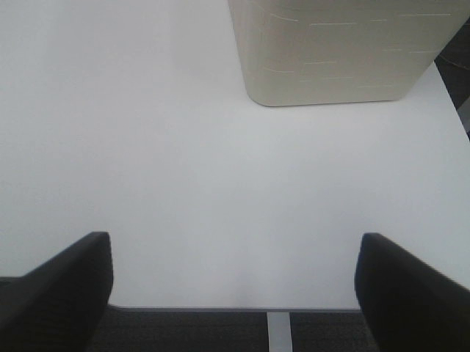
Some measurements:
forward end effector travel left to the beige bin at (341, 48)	277 mm.
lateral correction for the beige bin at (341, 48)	Right.
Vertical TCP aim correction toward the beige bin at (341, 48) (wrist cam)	Up.
